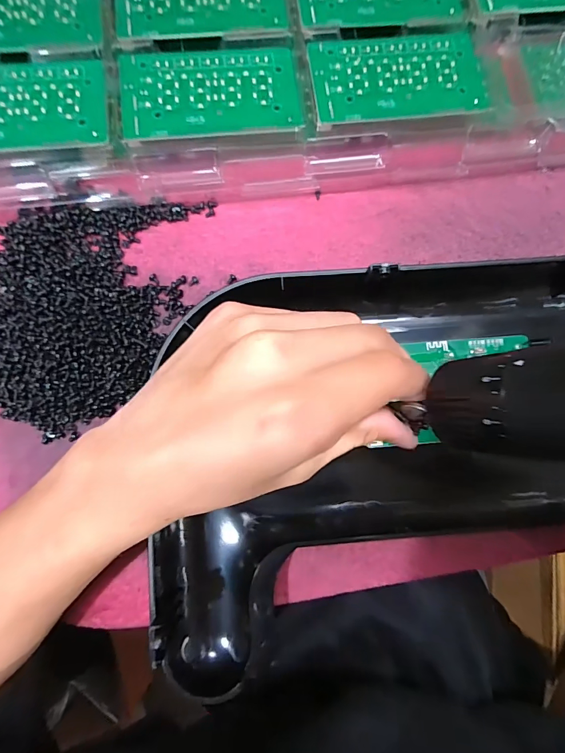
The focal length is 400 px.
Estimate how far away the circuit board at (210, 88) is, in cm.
24.2
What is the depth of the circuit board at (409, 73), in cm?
24.7
